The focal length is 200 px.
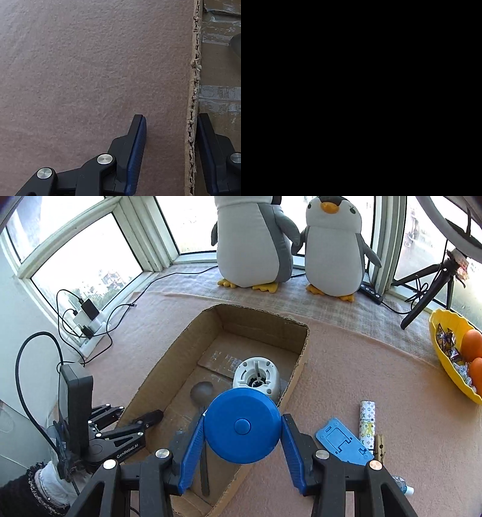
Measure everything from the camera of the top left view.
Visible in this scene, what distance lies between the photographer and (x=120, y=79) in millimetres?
149

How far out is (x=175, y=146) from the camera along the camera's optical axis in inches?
4.97

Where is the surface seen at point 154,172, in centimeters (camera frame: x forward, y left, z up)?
(12.3, -1.9, -4.7)

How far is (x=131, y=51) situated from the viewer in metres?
0.16

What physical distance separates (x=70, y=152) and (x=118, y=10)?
0.12 meters

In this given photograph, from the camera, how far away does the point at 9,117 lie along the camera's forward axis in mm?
153

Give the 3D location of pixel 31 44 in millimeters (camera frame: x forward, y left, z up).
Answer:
(175, 86, 45)

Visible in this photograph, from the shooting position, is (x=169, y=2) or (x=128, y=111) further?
(x=169, y=2)

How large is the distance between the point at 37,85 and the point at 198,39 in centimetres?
12.9

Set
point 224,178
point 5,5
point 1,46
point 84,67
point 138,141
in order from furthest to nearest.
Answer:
point 5,5, point 1,46, point 84,67, point 138,141, point 224,178

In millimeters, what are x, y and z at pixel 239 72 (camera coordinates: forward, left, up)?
(131, -87, 17)

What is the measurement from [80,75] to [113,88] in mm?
29

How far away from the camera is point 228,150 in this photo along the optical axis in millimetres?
80

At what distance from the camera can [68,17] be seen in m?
0.18

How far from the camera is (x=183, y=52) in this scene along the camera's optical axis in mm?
148

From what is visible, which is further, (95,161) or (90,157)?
(90,157)

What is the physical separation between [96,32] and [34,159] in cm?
11.4

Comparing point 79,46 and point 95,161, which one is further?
point 79,46

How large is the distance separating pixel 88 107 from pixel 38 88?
0.157 feet

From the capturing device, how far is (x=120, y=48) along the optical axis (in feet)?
0.52

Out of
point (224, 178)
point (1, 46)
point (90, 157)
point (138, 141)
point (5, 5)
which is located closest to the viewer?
point (224, 178)

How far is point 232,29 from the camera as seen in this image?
0.14 meters

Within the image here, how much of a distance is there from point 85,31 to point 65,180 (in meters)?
0.13
